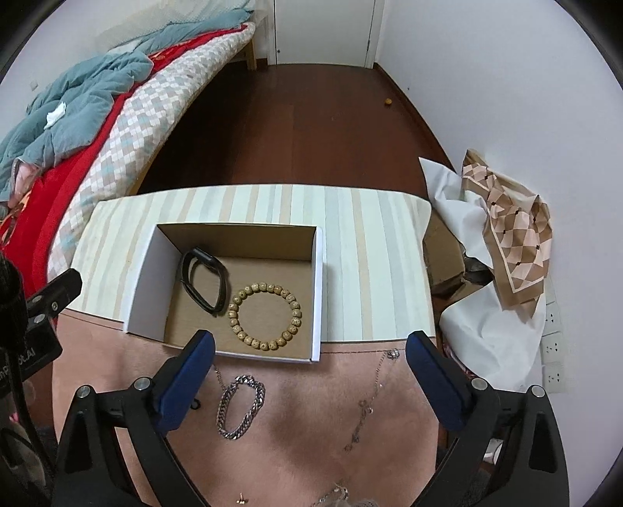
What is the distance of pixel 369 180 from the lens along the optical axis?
0.945 meters

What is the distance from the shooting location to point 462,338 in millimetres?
546

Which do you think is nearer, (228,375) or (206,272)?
(228,375)

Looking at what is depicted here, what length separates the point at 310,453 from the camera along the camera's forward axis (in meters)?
0.193

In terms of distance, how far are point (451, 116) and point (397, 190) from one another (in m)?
0.502

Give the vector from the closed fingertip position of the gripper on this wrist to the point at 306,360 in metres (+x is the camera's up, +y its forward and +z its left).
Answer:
(-0.036, 0.043, 0.004)

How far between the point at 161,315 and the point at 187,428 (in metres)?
0.134

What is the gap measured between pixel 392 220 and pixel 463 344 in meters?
0.474

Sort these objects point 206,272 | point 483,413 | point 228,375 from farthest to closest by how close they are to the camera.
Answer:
point 206,272 → point 228,375 → point 483,413

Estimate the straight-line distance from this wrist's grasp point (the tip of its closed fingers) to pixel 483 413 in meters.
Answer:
0.097

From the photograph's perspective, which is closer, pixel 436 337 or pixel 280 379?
pixel 280 379

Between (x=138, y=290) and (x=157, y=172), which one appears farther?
(x=157, y=172)

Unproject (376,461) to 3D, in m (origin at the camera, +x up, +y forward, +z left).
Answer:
(-0.213, 0.188, -0.073)

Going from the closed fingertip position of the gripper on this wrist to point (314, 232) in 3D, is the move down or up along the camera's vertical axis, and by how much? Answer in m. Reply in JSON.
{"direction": "up", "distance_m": 0.068}

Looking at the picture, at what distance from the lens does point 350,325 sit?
254 mm

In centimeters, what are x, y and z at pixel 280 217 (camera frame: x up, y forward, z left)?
(6.3, 30.9, 3.9)

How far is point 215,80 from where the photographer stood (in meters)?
1.436

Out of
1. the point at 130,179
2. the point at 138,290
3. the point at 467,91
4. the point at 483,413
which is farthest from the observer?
the point at 467,91

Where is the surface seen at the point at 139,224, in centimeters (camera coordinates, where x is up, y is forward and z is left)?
(6.3, 30.1, 26.4)

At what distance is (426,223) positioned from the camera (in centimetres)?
37.5

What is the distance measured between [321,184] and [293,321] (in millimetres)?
777

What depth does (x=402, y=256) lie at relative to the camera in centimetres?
29.1

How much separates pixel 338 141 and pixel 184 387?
3.897 feet

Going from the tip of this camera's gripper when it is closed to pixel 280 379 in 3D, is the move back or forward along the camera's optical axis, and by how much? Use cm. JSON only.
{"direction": "forward", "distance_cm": 9.8}

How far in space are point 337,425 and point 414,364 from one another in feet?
0.553

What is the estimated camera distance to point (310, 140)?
3.437 ft

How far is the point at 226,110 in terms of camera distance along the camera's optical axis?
1.178 m
